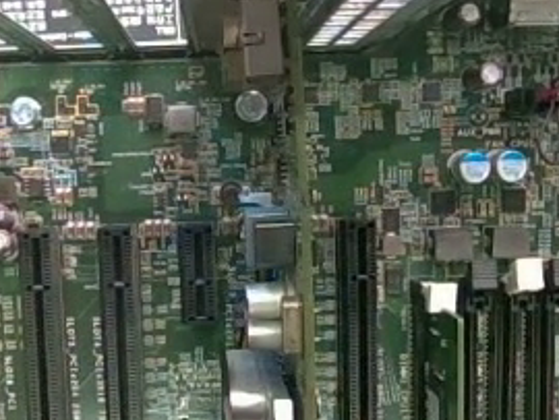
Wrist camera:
**How far do you reckon the spot at pixel (539, 176) is from the green motherboard at pixel (100, 137) (cm)? Roughly is fine. Use a full sentence.**
The green motherboard at pixel (100, 137) lies at a distance from the spot at pixel (539, 176) of about 11 centimetres.

**How much distance separates the camera from the green motherboard at pixel (100, 137) (cm)? Roughly is fine. Use a full sentence.**
The green motherboard at pixel (100, 137) sits 21 centimetres from the camera.

**Distance between the spot at pixel (145, 296) and the spot at pixel (127, 21) please
Use cm. Roughly is fine. Use a full sentence.**
The direct distance between the spot at pixel (145, 296) and the spot at pixel (127, 21) works out to 8 centimetres.

**distance from camera to the spot at pixel (402, 218) (cm)? Roughly is fine. Use a full sentence.**
The spot at pixel (402, 218) has a depth from the camera of 22 centimetres.

**Estimate the distance between the camera and the spot at pixel (543, 350). Use cm. Roughly is fine. Use a full sentence.**
The depth of the spot at pixel (543, 350) is 22 centimetres.

**which is nearer, the spot at pixel (386, 358) or the spot at pixel (127, 21)
Use a full sentence.**
From the camera's viewpoint, the closer of the spot at pixel (386, 358) and the spot at pixel (127, 21) is the spot at pixel (127, 21).

